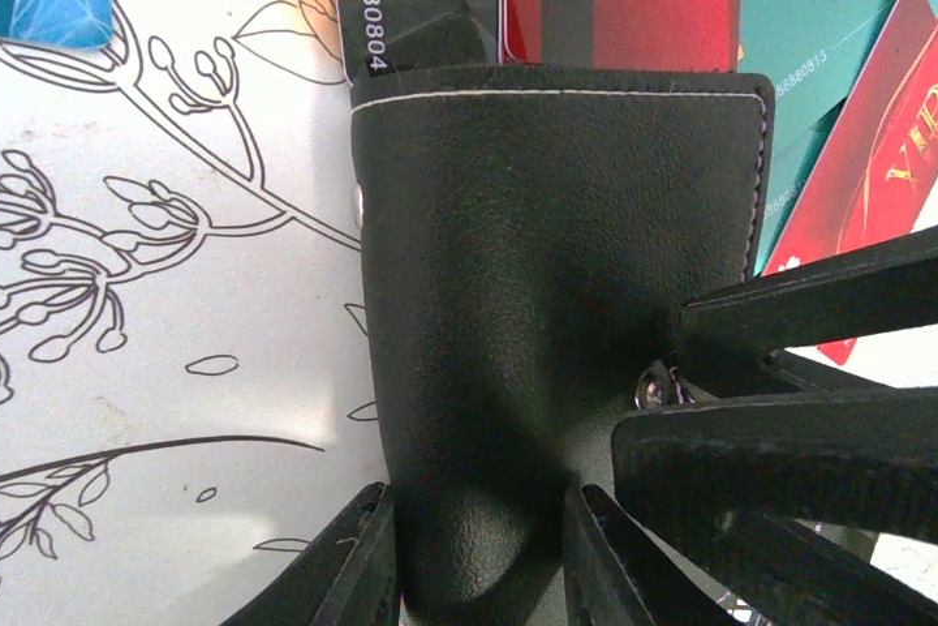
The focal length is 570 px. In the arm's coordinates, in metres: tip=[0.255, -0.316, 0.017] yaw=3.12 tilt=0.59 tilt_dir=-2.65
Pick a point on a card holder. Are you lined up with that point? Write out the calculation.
Card holder: at (566, 183)
Going straight down, the gripper lands at: (484, 515)
Gap right in the image ≈ 0.006 m
Gap up in the image ≈ 0.053 m
Image right, in the arm's axes = (cos(yaw), sin(yaw)) = (cos(3.12), sin(3.12)) = (-1.000, 0.022)
Image up, in the arm's axes = (-sin(yaw), cos(yaw)) = (-0.022, -1.000)
Move = gap right · image right + gap up · image up = 0.006 · (-1.000, 0.022) + 0.053 · (-0.022, -1.000) = (-0.007, -0.053) m
New position = tip + move = (0.255, -0.316) + (-0.007, -0.053) = (0.248, -0.369) m
Length of the move = √((-0.007)² + (-0.053)²) = 0.053 m
Lined up (within 0.02 m)? 0.053 ≥ 0.02, so no
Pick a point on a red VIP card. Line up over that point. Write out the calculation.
Red VIP card: at (672, 35)
Going straight down, the gripper lands at: (484, 515)
Gap right in the image ≈ 0.045 m
Gap up in the image ≈ 0.083 m
Image right, in the arm's axes = (cos(yaw), sin(yaw)) = (cos(3.12), sin(3.12)) = (-1.000, 0.022)
Image up, in the arm's axes = (-sin(yaw), cos(yaw)) = (-0.022, -1.000)
Move = gap right · image right + gap up · image up = 0.045 · (-1.000, 0.022) + 0.083 · (-0.022, -1.000) = (-0.047, -0.082) m
New position = tip + move = (0.255, -0.316) + (-0.047, -0.082) = (0.208, -0.398) m
Length of the move = √((-0.047)² + (-0.082)²) = 0.095 m
Lined up before moving (within 0.02 m)? 0.095 ≥ 0.02, so no
